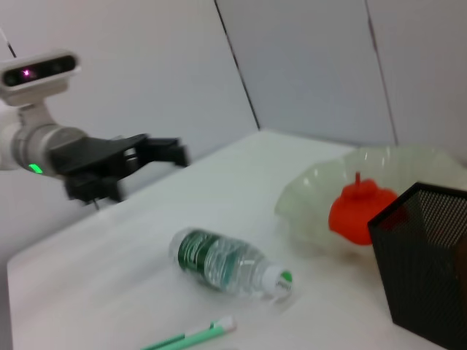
The width across the bottle works out to 6.0 centimetres.
The direct distance between the bottle at pixel (226, 262) and the pen holder at pixel (419, 298) works out to 20.9 centimetres.
